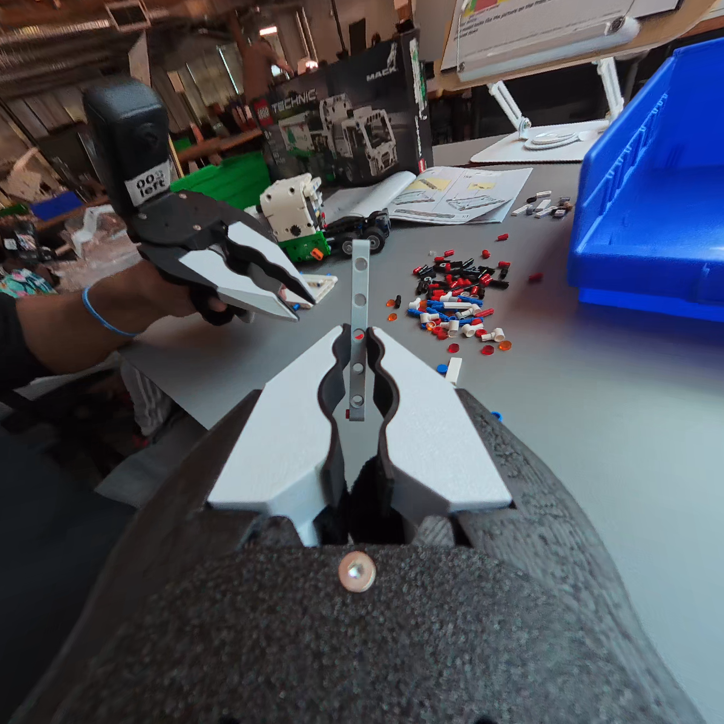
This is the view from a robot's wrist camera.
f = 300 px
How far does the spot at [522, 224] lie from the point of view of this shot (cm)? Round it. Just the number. 35
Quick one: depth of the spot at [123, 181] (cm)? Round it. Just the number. 22
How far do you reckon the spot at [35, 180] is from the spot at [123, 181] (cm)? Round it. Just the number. 338
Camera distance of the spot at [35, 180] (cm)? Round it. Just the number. 233
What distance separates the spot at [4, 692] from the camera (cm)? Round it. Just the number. 17
